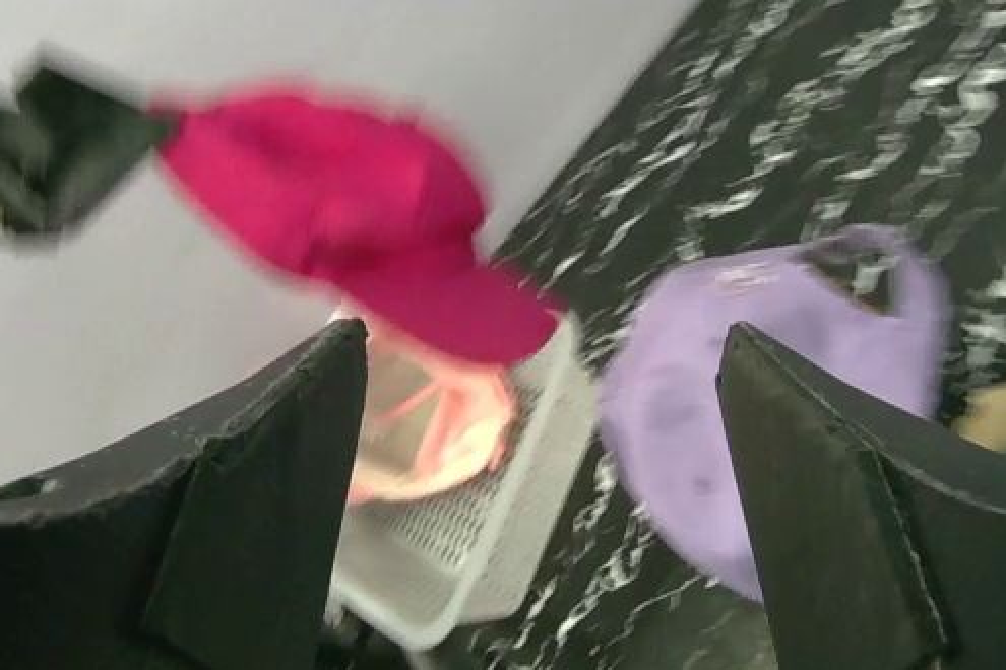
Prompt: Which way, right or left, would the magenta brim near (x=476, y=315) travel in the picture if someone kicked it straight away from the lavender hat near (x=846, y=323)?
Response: left

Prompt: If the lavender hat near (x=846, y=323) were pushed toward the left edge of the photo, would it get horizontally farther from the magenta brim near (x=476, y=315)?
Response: no

